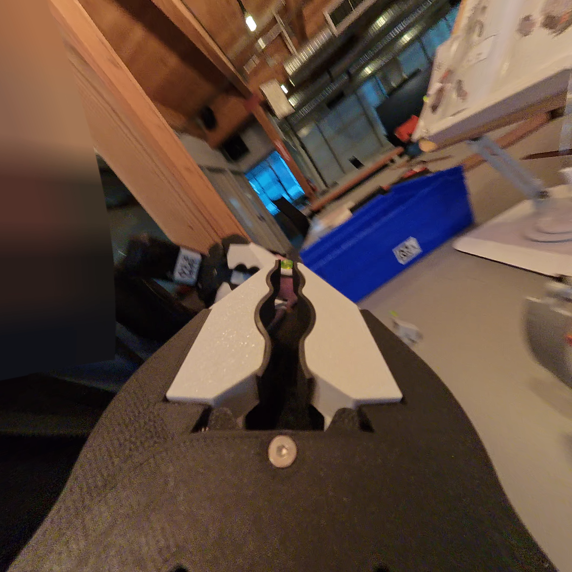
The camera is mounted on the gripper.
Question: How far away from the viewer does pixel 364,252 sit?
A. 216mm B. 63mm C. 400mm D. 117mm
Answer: C

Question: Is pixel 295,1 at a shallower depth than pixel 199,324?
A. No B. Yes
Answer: A

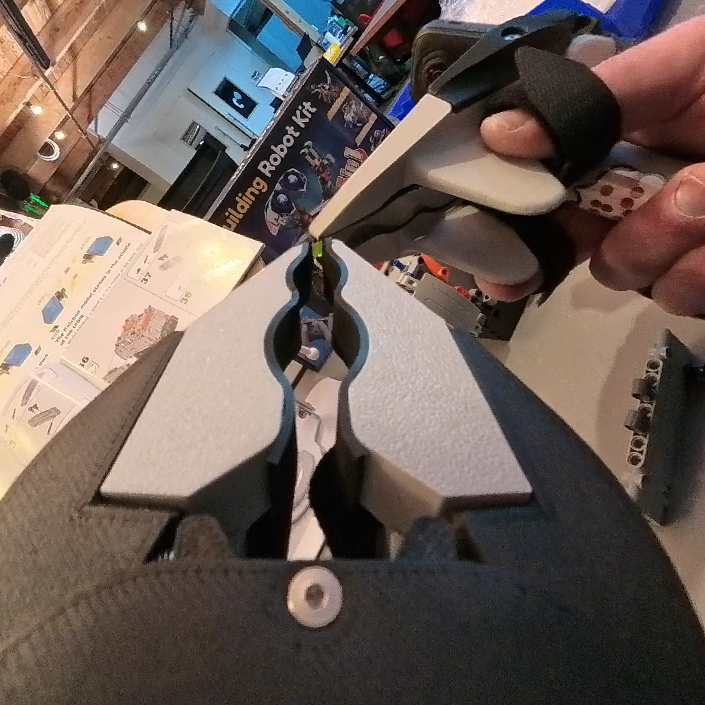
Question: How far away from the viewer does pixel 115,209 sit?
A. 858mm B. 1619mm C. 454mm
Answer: C

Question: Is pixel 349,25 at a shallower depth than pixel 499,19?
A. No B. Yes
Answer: A

